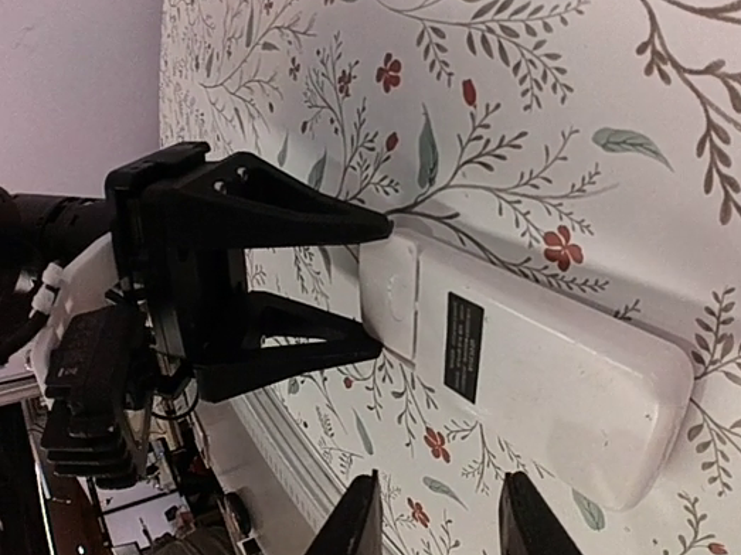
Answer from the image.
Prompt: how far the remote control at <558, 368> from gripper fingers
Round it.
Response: 5 cm

